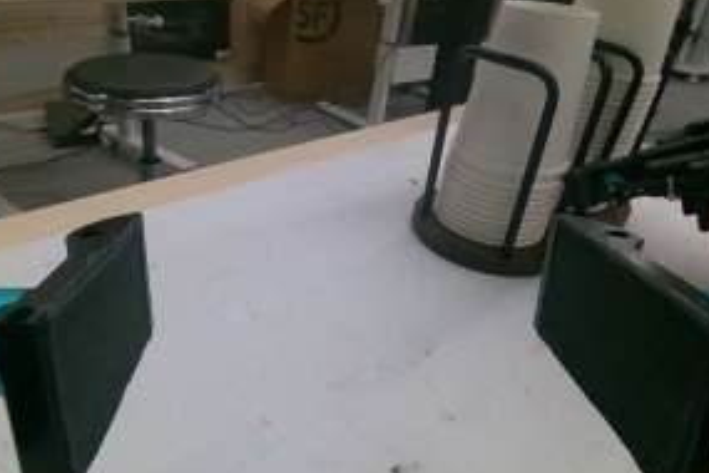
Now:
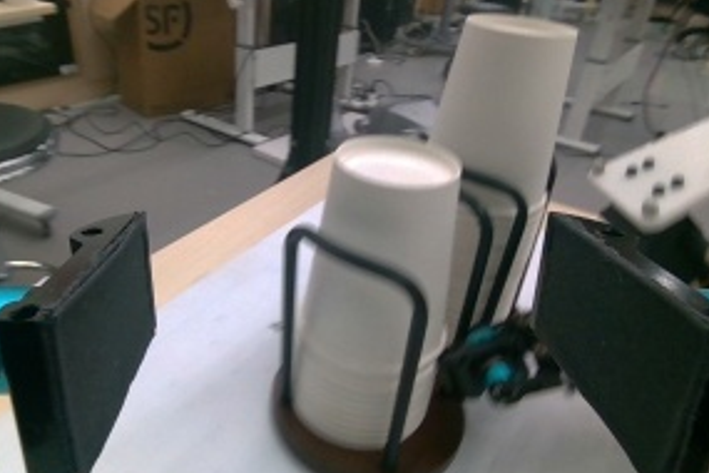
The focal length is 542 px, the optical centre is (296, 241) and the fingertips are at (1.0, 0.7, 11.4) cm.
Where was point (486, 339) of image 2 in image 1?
[604, 164]
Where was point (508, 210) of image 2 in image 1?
[627, 75]
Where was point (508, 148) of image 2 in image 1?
[635, 23]
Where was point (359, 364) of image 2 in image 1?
[495, 167]
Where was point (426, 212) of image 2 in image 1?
[570, 37]
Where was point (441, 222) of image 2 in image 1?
[581, 47]
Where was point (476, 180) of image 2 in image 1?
[605, 48]
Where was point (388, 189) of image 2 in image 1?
[542, 14]
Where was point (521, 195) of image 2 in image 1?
[639, 65]
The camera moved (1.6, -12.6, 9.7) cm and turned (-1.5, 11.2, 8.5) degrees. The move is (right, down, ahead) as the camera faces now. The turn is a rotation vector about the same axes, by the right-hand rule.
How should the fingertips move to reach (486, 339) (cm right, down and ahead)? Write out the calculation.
In image 1: (604, 164)
Lens distortion: small
Without the rotation = (604, 164) rotated by (1.5, -11.2, -8.5) degrees = (464, 123)
Disparity in y = 123 - 339 = -216 px
Pixels from centre = 123 - 241 = -118 px
Depth = (focal length * move down - pixels from centre * move ahead) / disparity = (542 * (-12.6) - (-118) * 9.7) / (-216) = (-6829.2 - (-1144.6)) / (-216) = -5684.6 / (-216) = 26.3 cm
Right of the camera = (x - centre x) * depth / focal length = (486 - 296) * 26.3 / 542 = 9.2 cm
Down from the camera = (y - centre y) * depth / focal length = (339 - 241) * 26.3 / 542 = 4.8 cm
From the fingertips = (right, down, depth) - fingertips = (9.2, 4.8, 26.3) - (1.0, 0.7, 11.4) = (8.2, 4.1, 14.9) cm
Is that point where the fingertips would close? no
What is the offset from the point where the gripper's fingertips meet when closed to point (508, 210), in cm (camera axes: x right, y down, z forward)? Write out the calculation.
In image 1: (627, 75)
Lens distortion: small
Without the rotation = (627, 75) rotated by (1.5, -11.2, -8.5) degrees = (472, 38)
Disparity in y = 38 - 210 = -172 px
Pixels from centre = 38 - 241 = -203 px
Depth = (focal length * move down - pixels from centre * move ahead) / disparity = (542 * (-12.6) - (-203) * 9.7) / (-172) = (-6829.2 - (-1969.1)) / (-172) = -4860.1 / (-172) = 28.3 cm
Right of the camera = (x - centre x) * depth / focal length = (508 - 296) * 28.3 / 542 = 11.1 cm
Down from the camera = (y - centre y) * depth / focal length = (210 - 241) * 28.3 / 542 = -1.6 cm
From the fingertips = (right, down, depth) - fingertips = (11.1, -1.6, 28.3) - (1.0, 0.7, 11.4) = (10.1, -2.3, 16.9) cm
Is that point where the fingertips would close? no
